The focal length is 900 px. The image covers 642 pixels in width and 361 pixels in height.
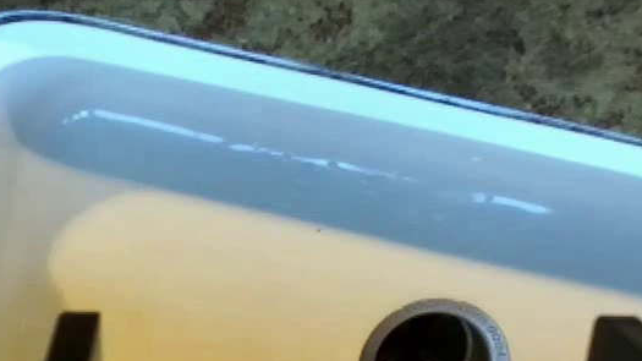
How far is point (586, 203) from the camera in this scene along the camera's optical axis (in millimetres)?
452

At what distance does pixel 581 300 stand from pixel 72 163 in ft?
0.86

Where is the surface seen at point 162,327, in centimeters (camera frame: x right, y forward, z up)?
(-8.0, 44.6, -7.4)

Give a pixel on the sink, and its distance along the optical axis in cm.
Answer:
(190,334), 44.9 cm

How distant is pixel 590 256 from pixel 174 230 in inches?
8.03

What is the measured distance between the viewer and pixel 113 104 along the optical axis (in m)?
0.40

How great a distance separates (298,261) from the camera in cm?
45.1

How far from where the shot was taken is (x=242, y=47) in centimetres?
39.3

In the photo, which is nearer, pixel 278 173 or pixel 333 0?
pixel 333 0

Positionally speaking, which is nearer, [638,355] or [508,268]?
[638,355]

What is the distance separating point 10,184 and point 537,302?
0.883ft

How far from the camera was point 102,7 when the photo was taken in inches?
14.97

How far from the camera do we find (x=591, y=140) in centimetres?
42.6

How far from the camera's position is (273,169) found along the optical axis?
0.43 metres

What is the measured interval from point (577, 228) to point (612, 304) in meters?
0.05

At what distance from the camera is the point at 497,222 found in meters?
0.45

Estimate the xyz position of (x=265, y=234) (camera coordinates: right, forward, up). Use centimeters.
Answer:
(-2.8, 44.6, -2.7)
